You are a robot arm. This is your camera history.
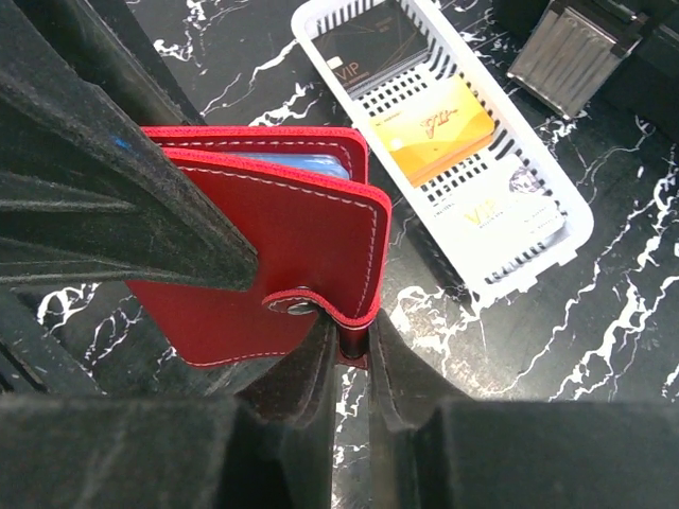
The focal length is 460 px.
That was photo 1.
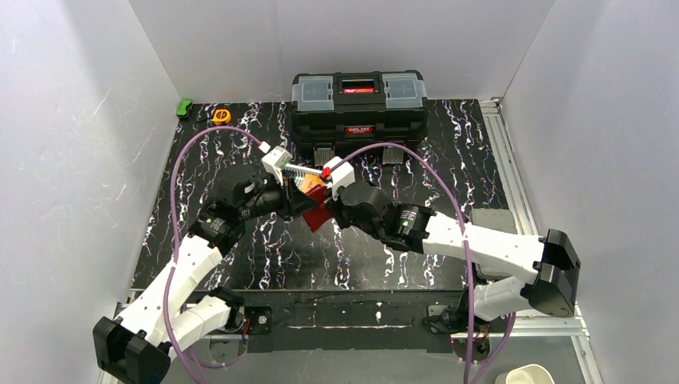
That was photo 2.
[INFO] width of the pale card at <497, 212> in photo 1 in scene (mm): 74
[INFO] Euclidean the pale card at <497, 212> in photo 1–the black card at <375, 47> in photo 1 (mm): 168
